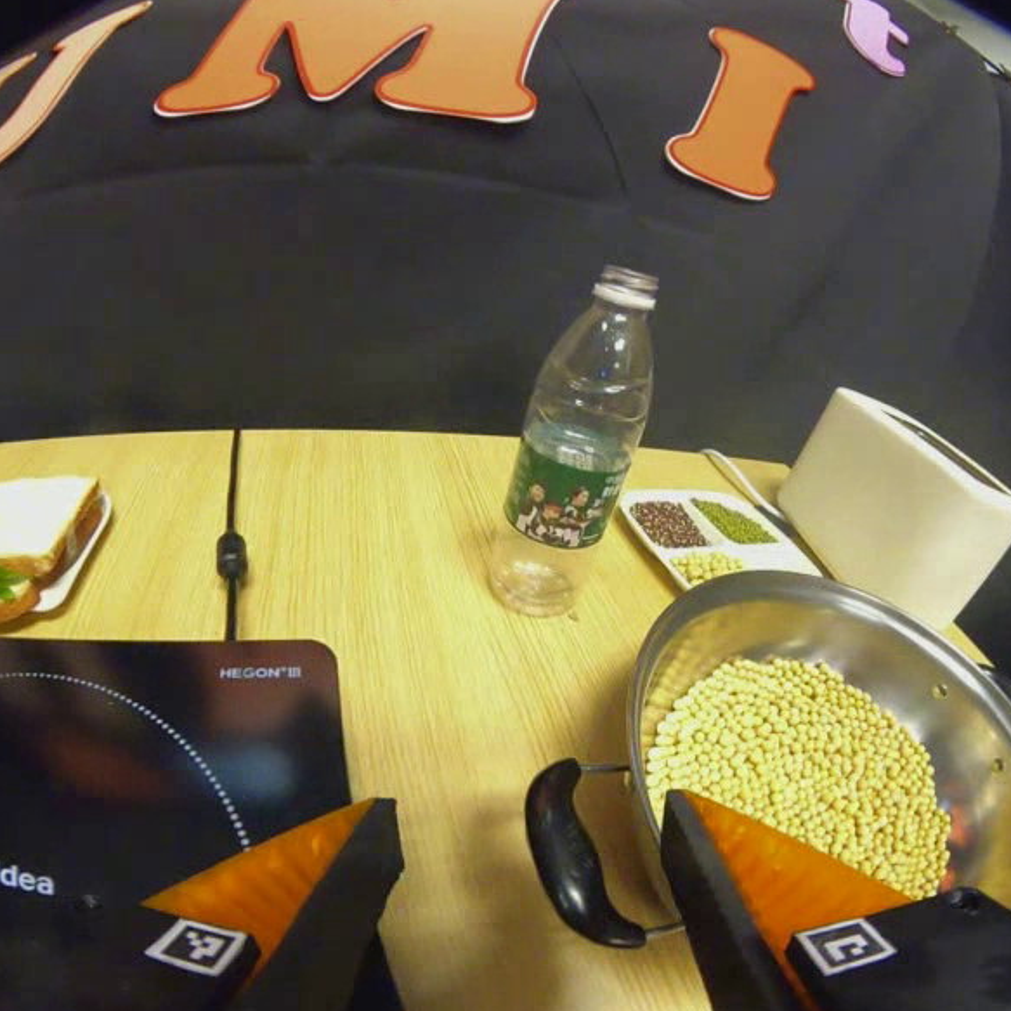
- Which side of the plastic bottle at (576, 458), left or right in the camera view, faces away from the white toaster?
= left
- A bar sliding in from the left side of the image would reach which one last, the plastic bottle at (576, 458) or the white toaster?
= the white toaster
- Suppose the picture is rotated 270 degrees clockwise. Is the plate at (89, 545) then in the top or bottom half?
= bottom
